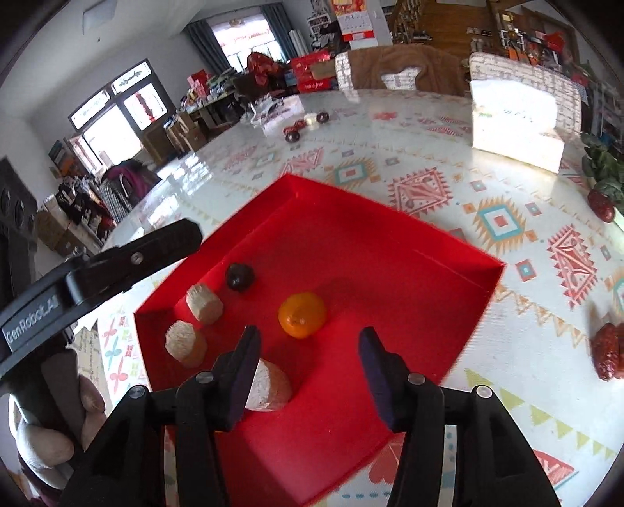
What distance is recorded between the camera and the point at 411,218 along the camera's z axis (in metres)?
0.159

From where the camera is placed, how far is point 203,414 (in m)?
0.056

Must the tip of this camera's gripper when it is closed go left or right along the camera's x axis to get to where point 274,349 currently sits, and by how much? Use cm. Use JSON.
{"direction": "left", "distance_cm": 2.6}

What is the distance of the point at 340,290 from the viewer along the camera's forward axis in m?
0.184

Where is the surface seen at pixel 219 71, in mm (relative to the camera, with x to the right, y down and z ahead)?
(-1914, -4258, 3574)

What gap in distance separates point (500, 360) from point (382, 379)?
0.108 m

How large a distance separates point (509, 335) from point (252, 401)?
0.577 ft

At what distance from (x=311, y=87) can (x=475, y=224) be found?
2.792 metres

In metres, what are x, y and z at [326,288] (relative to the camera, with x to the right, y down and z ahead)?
(0.014, 0.015, 0.190)

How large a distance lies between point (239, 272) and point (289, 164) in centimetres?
22.2

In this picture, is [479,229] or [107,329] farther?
[107,329]

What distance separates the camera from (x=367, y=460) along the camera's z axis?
102 mm

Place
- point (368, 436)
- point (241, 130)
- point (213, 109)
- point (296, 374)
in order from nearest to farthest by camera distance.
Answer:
point (368, 436) < point (296, 374) < point (241, 130) < point (213, 109)

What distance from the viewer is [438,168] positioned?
23.8 centimetres

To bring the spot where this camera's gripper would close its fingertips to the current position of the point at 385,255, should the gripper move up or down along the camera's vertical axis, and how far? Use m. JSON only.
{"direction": "up", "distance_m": 0.048}

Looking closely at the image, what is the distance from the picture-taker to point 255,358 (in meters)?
0.100

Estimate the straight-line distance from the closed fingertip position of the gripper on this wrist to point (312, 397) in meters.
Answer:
0.050

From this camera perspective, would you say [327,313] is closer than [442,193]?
Yes

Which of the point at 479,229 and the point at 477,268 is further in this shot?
the point at 479,229

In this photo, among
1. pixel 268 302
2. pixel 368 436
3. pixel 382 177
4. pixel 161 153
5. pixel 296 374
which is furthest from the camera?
pixel 161 153

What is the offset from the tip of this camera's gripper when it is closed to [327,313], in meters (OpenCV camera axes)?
(0.012, -0.006, 0.032)

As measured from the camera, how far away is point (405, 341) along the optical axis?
14.5 centimetres

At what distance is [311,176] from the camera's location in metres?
0.305

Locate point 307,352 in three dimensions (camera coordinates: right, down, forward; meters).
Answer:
(-0.001, 0.059, 0.163)

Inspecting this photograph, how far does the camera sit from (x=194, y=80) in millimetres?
2793

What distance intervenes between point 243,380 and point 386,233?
165 millimetres

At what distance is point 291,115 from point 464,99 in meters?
0.448
